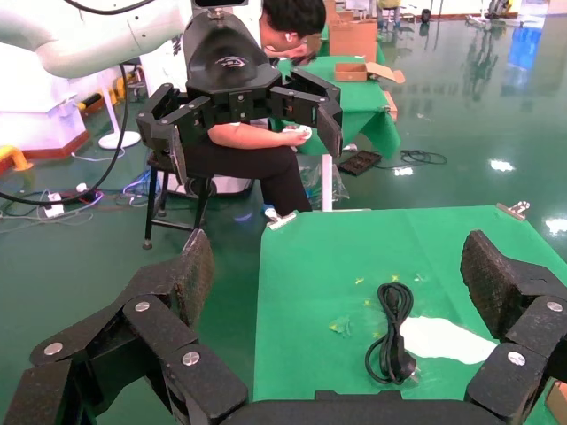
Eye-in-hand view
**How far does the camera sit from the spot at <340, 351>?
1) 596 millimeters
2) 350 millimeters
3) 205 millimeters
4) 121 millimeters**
1) 596 millimeters

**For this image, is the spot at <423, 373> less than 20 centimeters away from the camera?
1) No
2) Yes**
1) No

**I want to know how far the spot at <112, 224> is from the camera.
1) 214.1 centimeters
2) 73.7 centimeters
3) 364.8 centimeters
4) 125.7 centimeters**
1) 214.1 centimeters

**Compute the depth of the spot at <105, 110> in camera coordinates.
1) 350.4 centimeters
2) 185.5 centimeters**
1) 350.4 centimeters

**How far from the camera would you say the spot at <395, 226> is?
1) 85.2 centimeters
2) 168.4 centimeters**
1) 85.2 centimeters

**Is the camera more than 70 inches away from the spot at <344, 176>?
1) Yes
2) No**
1) Yes

